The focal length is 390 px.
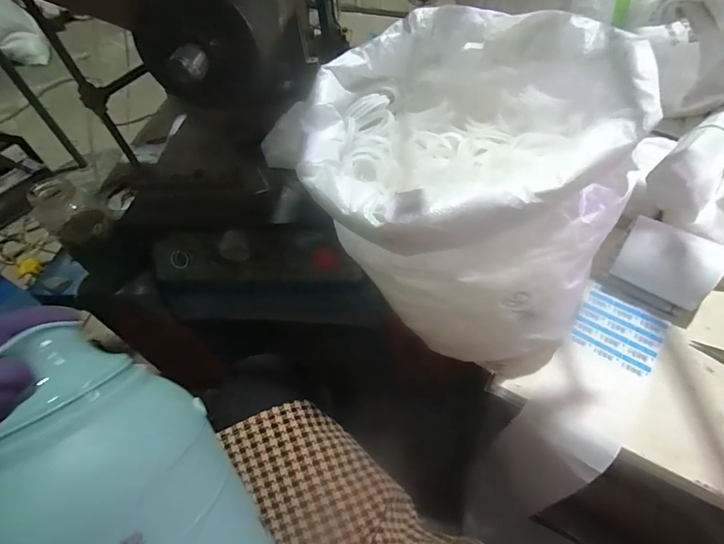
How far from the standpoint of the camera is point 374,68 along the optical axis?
0.522 m

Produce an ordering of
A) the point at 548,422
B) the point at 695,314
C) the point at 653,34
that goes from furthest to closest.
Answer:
the point at 653,34
the point at 695,314
the point at 548,422

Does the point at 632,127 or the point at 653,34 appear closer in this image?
the point at 632,127

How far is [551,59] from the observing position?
1.553ft

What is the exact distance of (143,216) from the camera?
0.609 metres

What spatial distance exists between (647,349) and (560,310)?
6.91 inches

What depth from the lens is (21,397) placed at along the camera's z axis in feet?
0.773

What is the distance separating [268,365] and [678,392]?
0.534m

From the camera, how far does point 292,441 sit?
45.4 cm

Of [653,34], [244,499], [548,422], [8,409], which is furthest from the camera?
[653,34]

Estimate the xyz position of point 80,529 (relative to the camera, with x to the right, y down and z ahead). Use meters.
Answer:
(-0.158, 0.146, 0.219)

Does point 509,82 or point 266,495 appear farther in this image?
point 509,82

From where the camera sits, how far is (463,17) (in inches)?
19.73

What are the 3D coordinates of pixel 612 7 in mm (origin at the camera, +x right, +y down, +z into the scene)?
(413, -434, 641)

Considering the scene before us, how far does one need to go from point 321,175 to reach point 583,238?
0.940 feet

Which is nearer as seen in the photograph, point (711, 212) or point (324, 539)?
point (324, 539)

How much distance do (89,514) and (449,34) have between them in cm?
60.2

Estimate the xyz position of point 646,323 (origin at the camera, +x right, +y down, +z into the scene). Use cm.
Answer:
(40.1, 7.3, 54.0)

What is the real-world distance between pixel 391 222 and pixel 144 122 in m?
0.918

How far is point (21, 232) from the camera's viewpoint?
5.250ft

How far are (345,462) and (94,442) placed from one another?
0.296m

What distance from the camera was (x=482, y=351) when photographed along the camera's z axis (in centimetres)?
50.1

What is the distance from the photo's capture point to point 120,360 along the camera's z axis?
29.0cm
